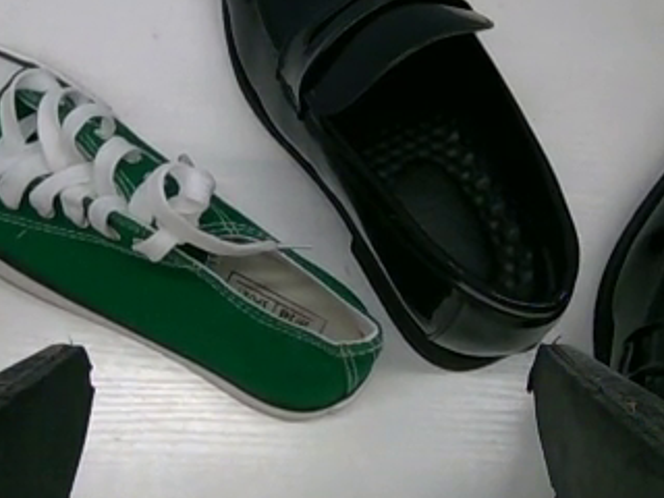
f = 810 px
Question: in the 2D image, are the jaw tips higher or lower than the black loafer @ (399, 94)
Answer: Lower

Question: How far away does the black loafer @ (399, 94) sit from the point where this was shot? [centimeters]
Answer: About 38.9 cm

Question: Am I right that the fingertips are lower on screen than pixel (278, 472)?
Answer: No

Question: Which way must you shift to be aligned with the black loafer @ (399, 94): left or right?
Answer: Right

